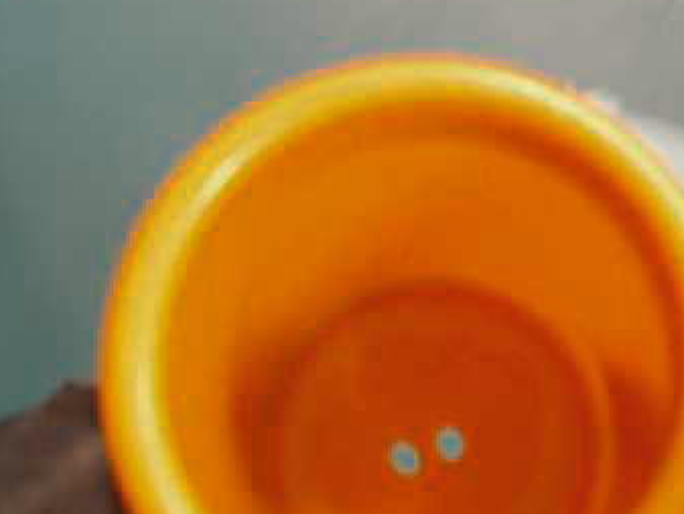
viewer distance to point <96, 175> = 25.0 cm.
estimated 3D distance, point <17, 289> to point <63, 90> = 4.0 cm.
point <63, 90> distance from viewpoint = 25.5 cm.
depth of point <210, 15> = 25.9 cm.
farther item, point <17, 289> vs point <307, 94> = Point <17, 289>.
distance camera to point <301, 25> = 25.9 cm.
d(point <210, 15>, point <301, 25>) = 1.8 cm.
